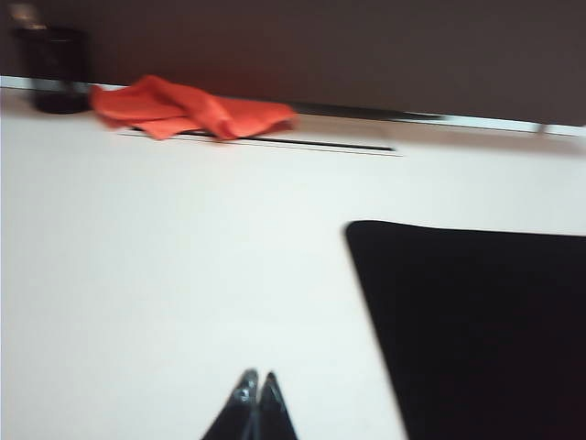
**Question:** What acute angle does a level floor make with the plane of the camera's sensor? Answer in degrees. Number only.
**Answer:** 58

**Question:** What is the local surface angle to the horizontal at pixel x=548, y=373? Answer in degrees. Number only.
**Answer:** 0

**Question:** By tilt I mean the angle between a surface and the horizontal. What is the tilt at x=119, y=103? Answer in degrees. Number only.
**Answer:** 6

